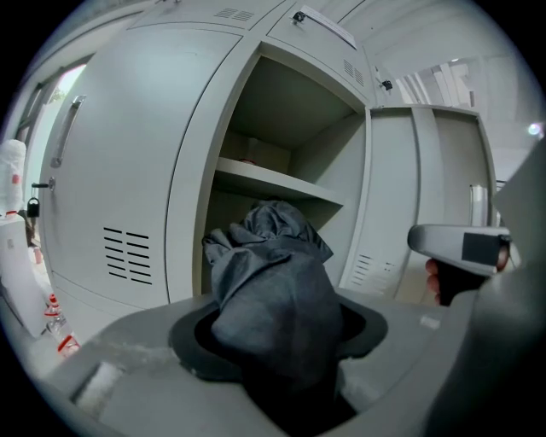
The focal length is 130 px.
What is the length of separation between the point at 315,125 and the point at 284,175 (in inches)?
10.40

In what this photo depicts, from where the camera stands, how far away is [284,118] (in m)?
0.33

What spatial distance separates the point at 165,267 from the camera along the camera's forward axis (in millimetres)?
107

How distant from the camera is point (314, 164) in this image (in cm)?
37.5

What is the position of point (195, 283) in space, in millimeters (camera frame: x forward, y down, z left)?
(130, 76, 94)

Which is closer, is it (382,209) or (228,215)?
(382,209)

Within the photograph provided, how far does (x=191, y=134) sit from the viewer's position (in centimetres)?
10.0

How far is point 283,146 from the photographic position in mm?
518

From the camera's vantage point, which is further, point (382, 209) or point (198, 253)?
point (382, 209)

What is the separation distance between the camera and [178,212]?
0.11 meters

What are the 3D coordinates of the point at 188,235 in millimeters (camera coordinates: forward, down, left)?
(113, 16, 86)

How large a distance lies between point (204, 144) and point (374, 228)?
27.2cm

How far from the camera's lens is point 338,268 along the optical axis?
9.45 inches

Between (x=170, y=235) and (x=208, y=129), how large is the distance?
0.367ft

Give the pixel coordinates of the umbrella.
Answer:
(273, 282)

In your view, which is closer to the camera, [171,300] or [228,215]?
[171,300]

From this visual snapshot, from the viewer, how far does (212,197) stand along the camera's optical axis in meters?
0.46

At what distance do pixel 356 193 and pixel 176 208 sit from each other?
28.6cm
